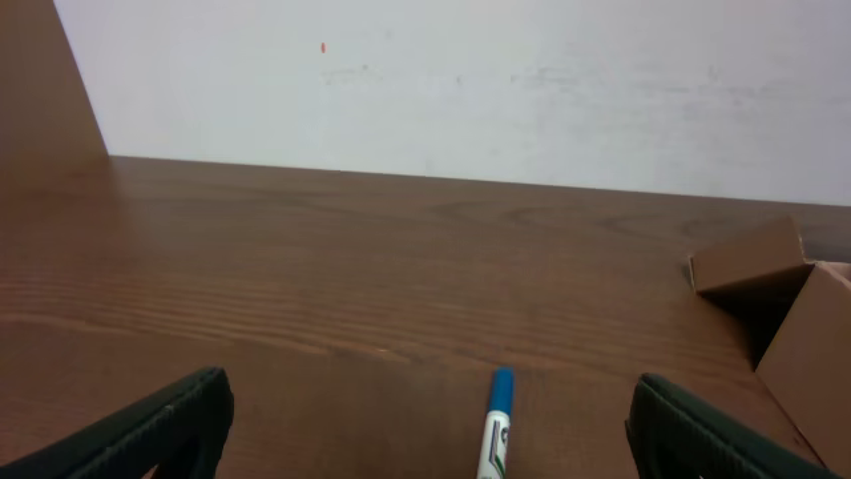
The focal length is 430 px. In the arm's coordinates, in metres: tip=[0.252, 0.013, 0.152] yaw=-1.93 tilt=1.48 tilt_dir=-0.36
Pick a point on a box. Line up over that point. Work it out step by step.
Box: pixel (785, 292)
Where the gripper would land: below the picture
Gap right in the picture ≈ 0.279 m
Gap up in the picture ≈ 0.197 m
Picture right, in the arm's axes = (cos(yaw), sin(yaw)) = (cos(-1.93), sin(-1.93)) = (-0.352, -0.936)
Picture up, in the arm's axes = (-sin(yaw), cos(yaw)) = (0.936, -0.352)
Move = gap right · picture right + gap up · picture up = 0.279 · (-0.352, -0.936) + 0.197 · (0.936, -0.352) = (0.086, -0.330) m
Goal = tip + move = (0.252, 0.013) + (0.086, -0.330) = (0.338, -0.317) m
Distance to move = √(0.086² + (-0.330)²) = 0.341 m
Lined up already (within 0.02 m)? 0.341 ≥ 0.02, so no
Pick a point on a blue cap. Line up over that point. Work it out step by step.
Blue cap: pixel (503, 377)
Where the gripper would land: below the picture
Gap right in the picture ≈ 0.059 m
Gap up in the picture ≈ 0.148 m
Picture right, in the arm's axes = (cos(yaw), sin(yaw)) = (cos(-1.93), sin(-1.93)) = (-0.352, -0.936)
Picture up, in the arm's axes = (-sin(yaw), cos(yaw)) = (0.936, -0.352)
Move = gap right · picture right + gap up · picture up = 0.059 · (-0.352, -0.936) + 0.148 · (0.936, -0.352) = (0.118, -0.107) m
Goal = tip + move = (0.252, 0.013) + (0.118, -0.107) = (0.370, -0.094) m
Distance to move = √(0.118² + (-0.107)²) = 0.159 m
Lined up already (within 0.02 m)? 0.159 ≥ 0.02, so no
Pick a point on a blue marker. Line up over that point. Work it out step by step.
Blue marker: pixel (497, 419)
Where the gripper would land: below the picture
Gap right in the picture ≈ 0.049 m
Gap up in the picture ≈ 0.108 m
Picture right, in the arm's axes = (cos(yaw), sin(yaw)) = (cos(-1.93), sin(-1.93)) = (-0.352, -0.936)
Picture up, in the arm's axes = (-sin(yaw), cos(yaw)) = (0.936, -0.352)
Move = gap right · picture right + gap up · picture up = 0.049 · (-0.352, -0.936) + 0.108 · (0.936, -0.352) = (0.084, -0.084) m
Goal = tip + move = (0.252, 0.013) + (0.084, -0.084) = (0.336, -0.071) m
Distance to move = √(0.084² + (-0.084)²) = 0.119 m
Lined up already (within 0.02 m)? 0.119 ≥ 0.02, so no
